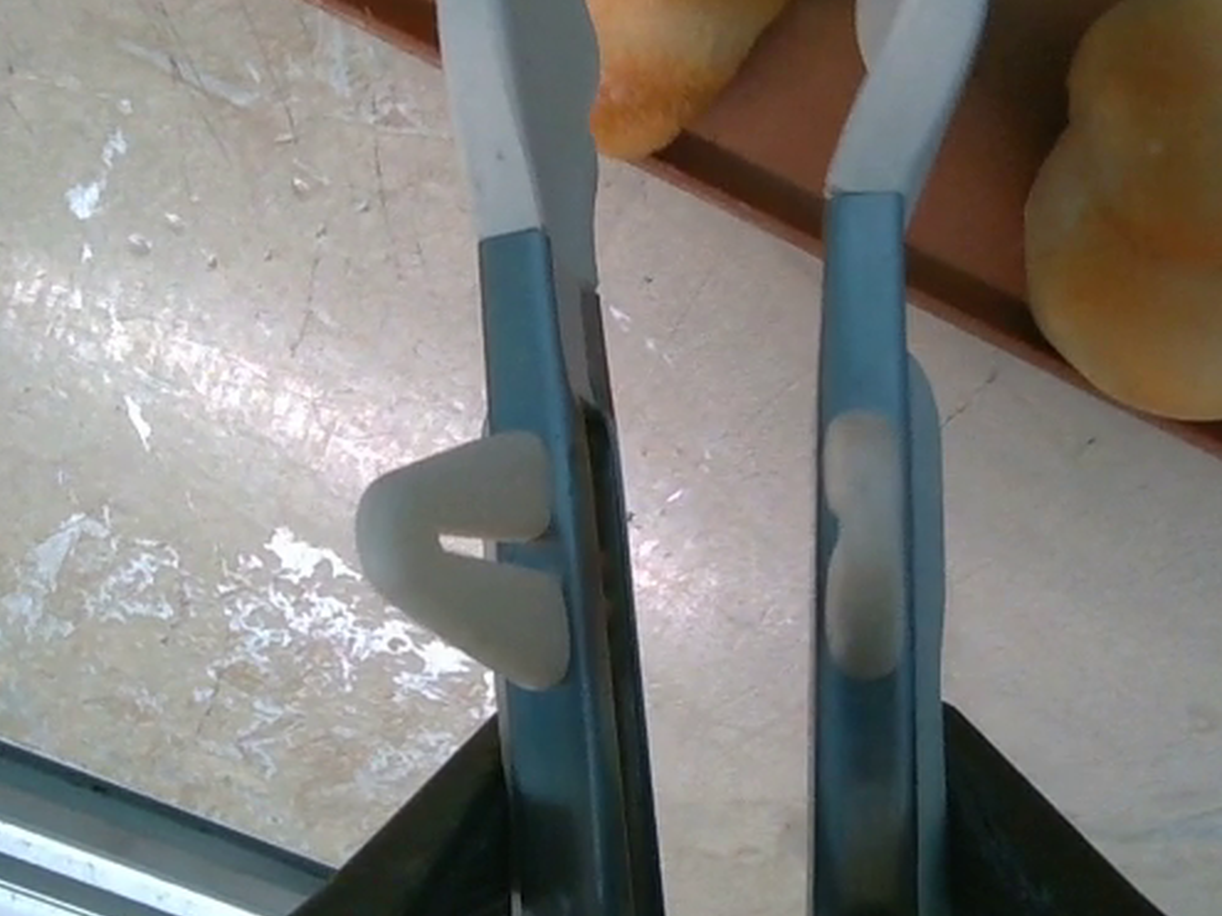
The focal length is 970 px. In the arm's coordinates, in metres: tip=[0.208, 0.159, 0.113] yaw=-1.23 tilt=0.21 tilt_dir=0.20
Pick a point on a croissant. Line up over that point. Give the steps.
Croissant: at (670, 8)
Spot straight below the gripper: (709, 438)
Error right in the image ≈ -0.006 m
Error up in the image ≈ 0.081 m
Image right, in the arm's axes = (cos(yaw), sin(yaw)) = (cos(-1.23), sin(-1.23)) = (0.334, -0.942)
Image up, in the arm's axes = (-sin(yaw), cos(yaw)) = (0.942, 0.334)
Move = error right · image right + error up · image up = -0.006 · (0.334, -0.942) + 0.081 · (0.942, 0.334) = (0.074, 0.033) m
Goal = tip + move = (0.208, 0.159) + (0.074, 0.033) = (0.282, 0.192) m
Distance to move = √(0.074² + 0.033²) = 0.081 m
Lined up before moving (within 0.02 m)? 0.081 ≥ 0.02, so no
